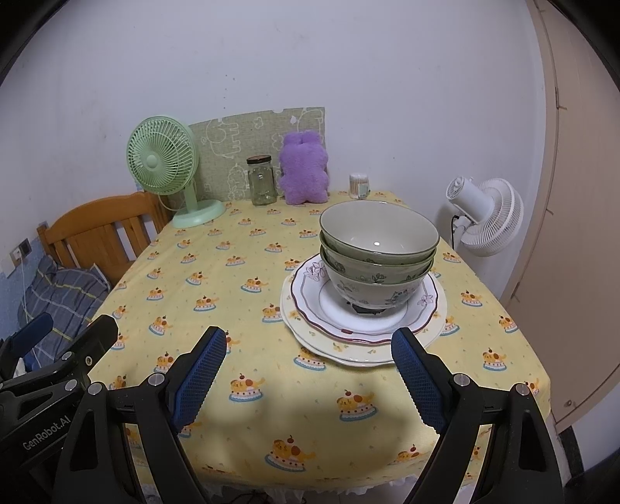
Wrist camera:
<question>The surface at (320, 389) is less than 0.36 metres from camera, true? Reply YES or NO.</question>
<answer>YES.</answer>
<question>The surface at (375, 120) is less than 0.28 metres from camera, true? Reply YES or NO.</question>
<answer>NO.</answer>
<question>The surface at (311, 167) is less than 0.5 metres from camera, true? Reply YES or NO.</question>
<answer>NO.</answer>
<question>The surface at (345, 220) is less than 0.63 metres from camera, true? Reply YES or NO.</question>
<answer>YES.</answer>
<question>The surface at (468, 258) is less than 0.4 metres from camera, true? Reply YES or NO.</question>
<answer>NO.</answer>
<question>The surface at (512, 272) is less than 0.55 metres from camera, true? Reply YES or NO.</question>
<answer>NO.</answer>
